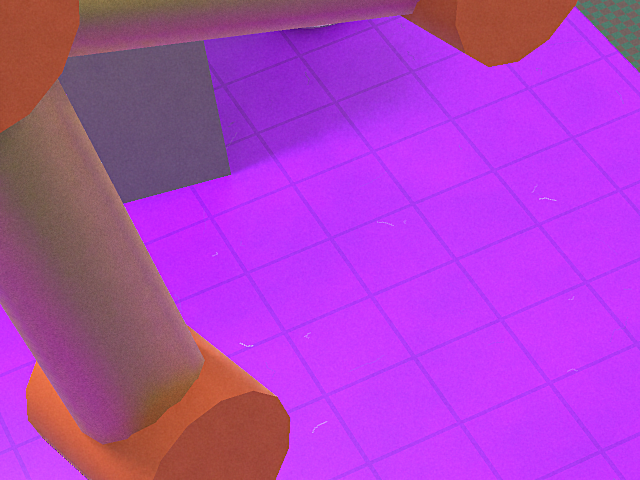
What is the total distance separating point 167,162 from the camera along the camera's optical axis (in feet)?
3.987

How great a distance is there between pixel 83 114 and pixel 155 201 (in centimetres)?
8.2

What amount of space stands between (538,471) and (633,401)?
69 millimetres

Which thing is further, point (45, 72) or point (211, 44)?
point (211, 44)

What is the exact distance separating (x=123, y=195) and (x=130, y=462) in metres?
0.395

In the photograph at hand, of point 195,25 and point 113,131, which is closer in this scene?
point 195,25

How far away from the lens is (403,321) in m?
1.131

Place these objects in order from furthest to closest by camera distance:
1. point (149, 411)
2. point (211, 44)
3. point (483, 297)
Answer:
point (211, 44) → point (483, 297) → point (149, 411)

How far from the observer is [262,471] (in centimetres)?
89.3

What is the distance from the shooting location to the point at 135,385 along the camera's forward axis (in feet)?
2.709

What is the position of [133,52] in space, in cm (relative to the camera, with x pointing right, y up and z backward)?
(-10.8, 10.9, -115.3)

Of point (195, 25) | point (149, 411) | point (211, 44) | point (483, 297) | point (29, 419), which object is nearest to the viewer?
point (195, 25)

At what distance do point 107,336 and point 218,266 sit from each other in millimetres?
383

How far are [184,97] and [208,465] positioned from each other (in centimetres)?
37.2

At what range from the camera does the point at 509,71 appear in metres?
1.273

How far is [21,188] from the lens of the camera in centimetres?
72.6

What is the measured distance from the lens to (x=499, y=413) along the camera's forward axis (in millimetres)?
1074

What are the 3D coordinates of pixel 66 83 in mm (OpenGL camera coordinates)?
(-147, 91, -1155)

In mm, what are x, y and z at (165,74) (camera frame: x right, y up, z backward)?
(-91, 97, -1170)

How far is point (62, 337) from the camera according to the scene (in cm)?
79.4

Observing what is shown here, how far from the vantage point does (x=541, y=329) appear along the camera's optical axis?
111.4 centimetres

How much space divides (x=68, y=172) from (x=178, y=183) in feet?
1.608
